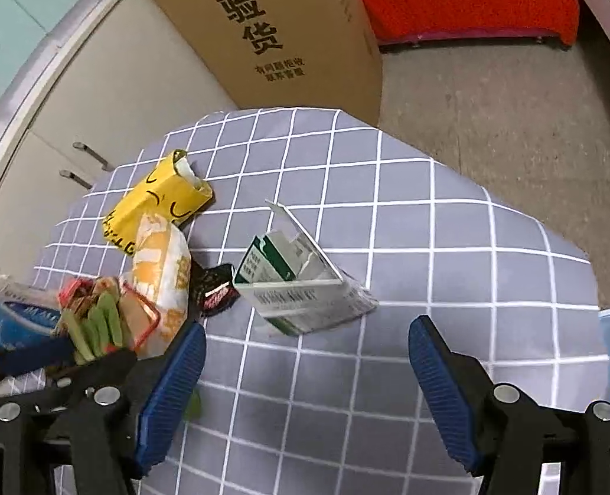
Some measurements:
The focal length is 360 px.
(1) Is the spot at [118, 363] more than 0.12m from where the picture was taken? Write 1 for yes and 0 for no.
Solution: 1
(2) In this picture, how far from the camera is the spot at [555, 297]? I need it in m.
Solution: Looking through the camera, the spot at [555, 297] is about 0.172m away.
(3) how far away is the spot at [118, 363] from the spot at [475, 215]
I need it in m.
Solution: Taking depth into account, the spot at [475, 215] and the spot at [118, 363] are 0.218m apart.
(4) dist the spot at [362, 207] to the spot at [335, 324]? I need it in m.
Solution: The spot at [335, 324] lies at a distance from the spot at [362, 207] of about 0.081m.
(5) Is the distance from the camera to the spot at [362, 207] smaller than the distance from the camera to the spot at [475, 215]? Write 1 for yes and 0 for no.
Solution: 0
